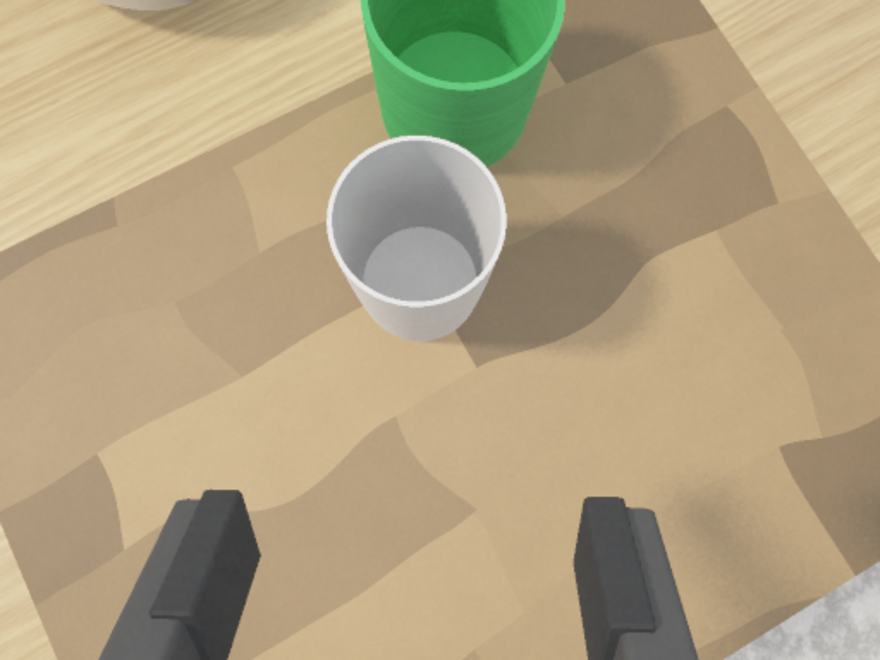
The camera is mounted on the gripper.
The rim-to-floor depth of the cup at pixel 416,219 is 3.3 inches.
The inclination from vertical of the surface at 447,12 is 2 degrees.
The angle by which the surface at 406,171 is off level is 89 degrees.
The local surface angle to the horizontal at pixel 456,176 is 89 degrees.
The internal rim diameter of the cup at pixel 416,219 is 2.2 inches.
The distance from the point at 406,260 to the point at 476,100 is 3.3 inches.
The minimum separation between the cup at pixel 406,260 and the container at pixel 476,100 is 0.9 inches.
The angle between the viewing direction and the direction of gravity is 10 degrees.
